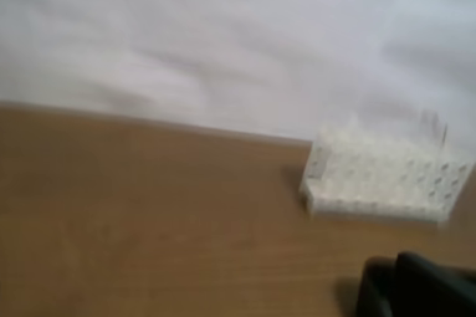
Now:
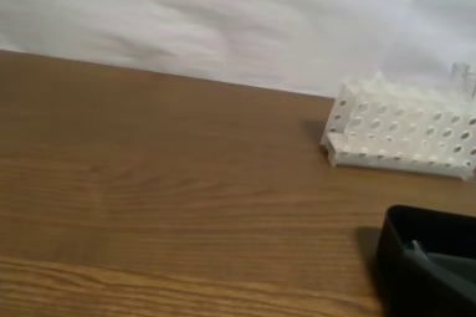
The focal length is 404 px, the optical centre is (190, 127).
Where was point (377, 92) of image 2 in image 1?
[351, 141]
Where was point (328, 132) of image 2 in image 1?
[306, 179]
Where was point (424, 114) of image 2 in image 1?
[397, 161]
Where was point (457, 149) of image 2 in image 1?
[432, 194]
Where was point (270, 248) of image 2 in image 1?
[250, 305]
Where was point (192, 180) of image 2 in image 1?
[171, 234]
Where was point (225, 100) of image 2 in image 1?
[205, 146]
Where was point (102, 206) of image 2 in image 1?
[79, 266]
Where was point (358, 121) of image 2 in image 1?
[334, 168]
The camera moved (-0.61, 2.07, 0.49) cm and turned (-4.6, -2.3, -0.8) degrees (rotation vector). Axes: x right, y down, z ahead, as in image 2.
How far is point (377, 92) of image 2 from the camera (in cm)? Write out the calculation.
Match in image 1: (351, 141)
Lens distortion: small
With the camera's turn undone = (351, 141) rotated by (4.6, 2.3, 0.8) degrees = (370, 111)
Disparity in y = 111 - 92 = 19 px
Pixels from centre = 111 - 127 = -16 px
Depth = (focal length * move down - pixels from centre * move ahead) / disparity = (404 * 2.07 - (-16) * 0.49) / 19 = (836.28 - (-7.84)) / 19 = 844.12 / 19 = 44.4 cm
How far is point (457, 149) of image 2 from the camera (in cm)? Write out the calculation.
Match in image 1: (432, 194)
Lens distortion: small
With the camera's turn undone = (432, 194) rotated by (4.6, 2.3, 0.8) degrees = (451, 166)
Disparity in y = 166 - 149 = 17 px
Pixels from centre = 166 - 127 = 39 px
Depth = (focal length * move down - pixels from centre * move ahead) / disparity = (404 * 2.07 - 39 * 0.49) / 17 = (836.28 - 19.11) / 17 = 817.17 / 17 = 48.1 cm
